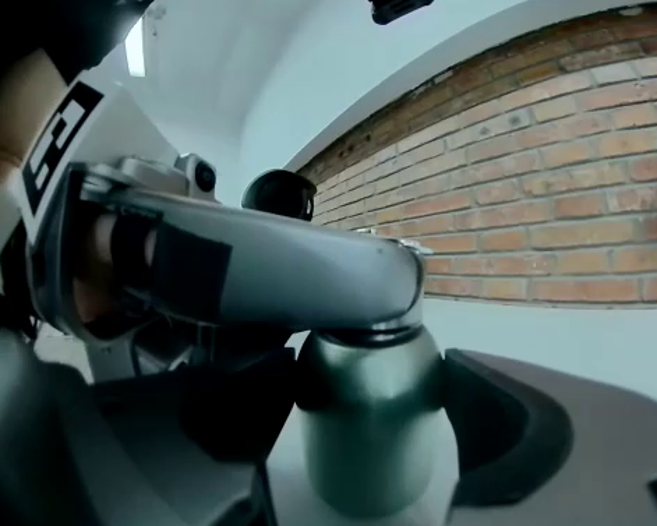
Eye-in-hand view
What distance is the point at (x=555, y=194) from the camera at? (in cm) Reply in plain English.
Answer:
28.0cm from the camera.
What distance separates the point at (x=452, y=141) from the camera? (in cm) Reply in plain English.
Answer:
The depth is 47.9cm.
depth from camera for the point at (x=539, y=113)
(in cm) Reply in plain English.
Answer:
27.0cm from the camera.
